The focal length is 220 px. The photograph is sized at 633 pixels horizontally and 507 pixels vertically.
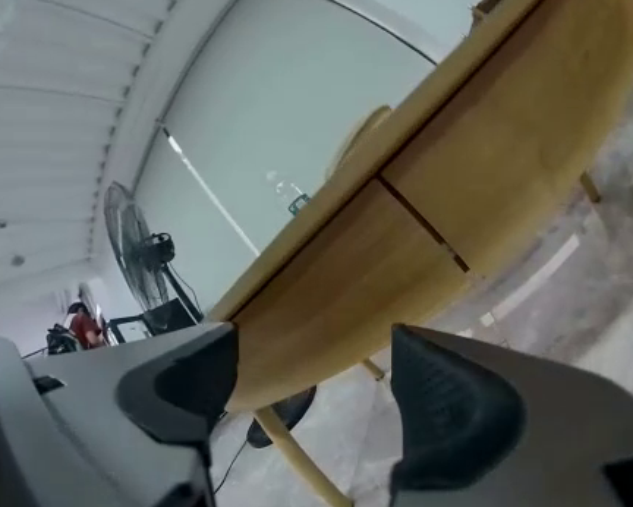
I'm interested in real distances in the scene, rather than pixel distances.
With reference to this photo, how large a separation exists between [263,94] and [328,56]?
577 mm

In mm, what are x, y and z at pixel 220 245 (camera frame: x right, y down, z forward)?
(-872, -55, 1927)

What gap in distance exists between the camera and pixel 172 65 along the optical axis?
4.755 ft

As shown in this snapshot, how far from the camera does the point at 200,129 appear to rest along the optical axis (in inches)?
66.19

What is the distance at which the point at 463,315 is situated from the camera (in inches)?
25.07

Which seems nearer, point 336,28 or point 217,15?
point 336,28

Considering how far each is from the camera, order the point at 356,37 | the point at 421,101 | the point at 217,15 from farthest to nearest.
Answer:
the point at 217,15 > the point at 356,37 > the point at 421,101

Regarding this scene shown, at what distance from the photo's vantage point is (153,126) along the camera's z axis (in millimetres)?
1860

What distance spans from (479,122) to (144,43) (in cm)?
286.2

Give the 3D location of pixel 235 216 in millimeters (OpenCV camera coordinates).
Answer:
(-686, -302, 1777)

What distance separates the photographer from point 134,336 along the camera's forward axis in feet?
4.725

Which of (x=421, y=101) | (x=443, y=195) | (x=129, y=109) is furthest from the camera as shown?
(x=129, y=109)

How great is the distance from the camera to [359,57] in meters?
1.093

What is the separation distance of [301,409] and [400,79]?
71.39 inches

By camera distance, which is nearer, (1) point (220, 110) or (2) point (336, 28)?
(2) point (336, 28)

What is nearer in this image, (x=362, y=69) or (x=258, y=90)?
(x=362, y=69)

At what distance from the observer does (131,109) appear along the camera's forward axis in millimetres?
1569

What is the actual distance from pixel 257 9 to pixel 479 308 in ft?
8.265

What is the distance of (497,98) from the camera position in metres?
0.104

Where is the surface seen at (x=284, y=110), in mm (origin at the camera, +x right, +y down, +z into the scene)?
(-227, -1020, 1372)

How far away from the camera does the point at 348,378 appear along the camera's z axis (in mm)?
890

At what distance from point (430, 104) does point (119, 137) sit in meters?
3.041

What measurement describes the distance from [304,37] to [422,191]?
1.830 meters
